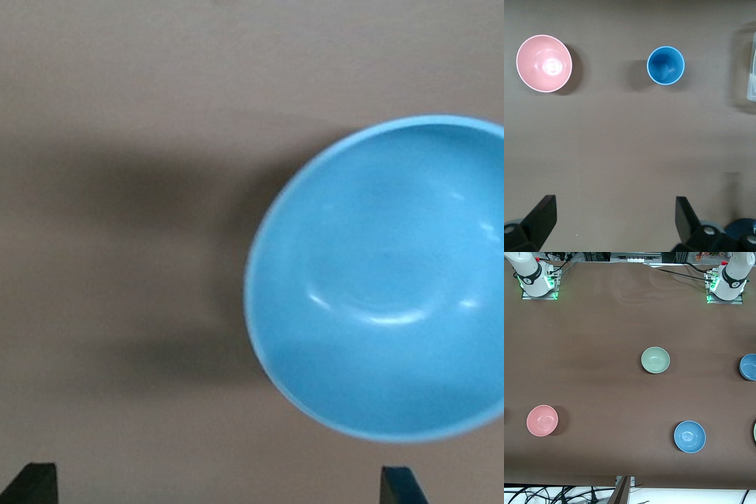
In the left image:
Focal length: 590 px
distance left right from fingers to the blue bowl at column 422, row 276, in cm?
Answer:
Right by 8.5 cm.
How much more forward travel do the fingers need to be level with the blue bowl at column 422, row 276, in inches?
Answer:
Roughly 4.2 in.
